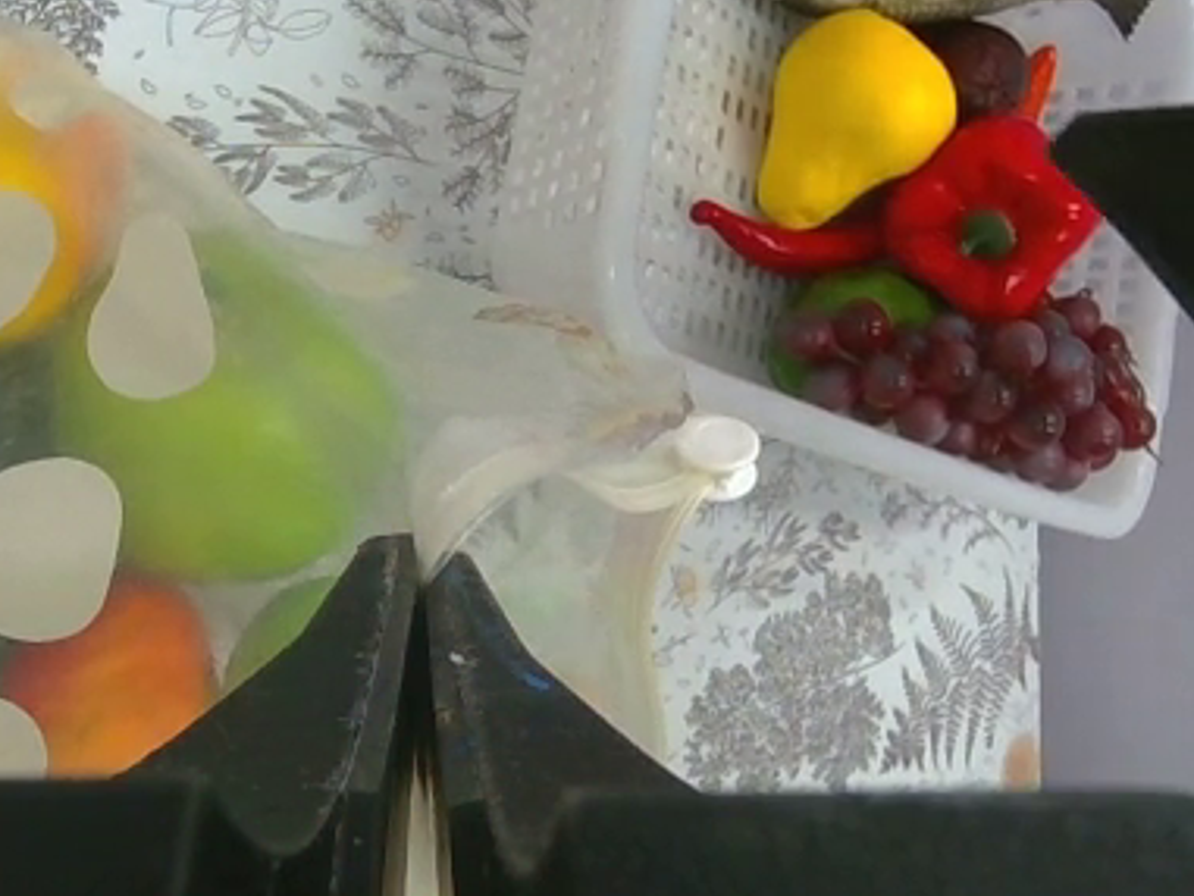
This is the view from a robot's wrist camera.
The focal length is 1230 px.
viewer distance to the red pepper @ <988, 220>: 18.7 in
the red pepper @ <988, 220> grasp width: 2.5 in
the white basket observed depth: 13.6 in
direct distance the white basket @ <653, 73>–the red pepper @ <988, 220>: 8.0 in
